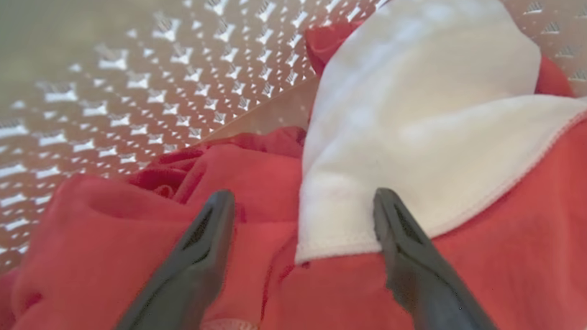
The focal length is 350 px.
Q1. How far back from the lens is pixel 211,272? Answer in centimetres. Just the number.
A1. 8.2

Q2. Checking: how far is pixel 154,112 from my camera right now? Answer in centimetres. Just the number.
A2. 11.9

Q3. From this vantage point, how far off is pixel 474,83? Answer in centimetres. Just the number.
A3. 12.2

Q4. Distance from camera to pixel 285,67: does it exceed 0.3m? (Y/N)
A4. N

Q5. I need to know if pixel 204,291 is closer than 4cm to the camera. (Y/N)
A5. N

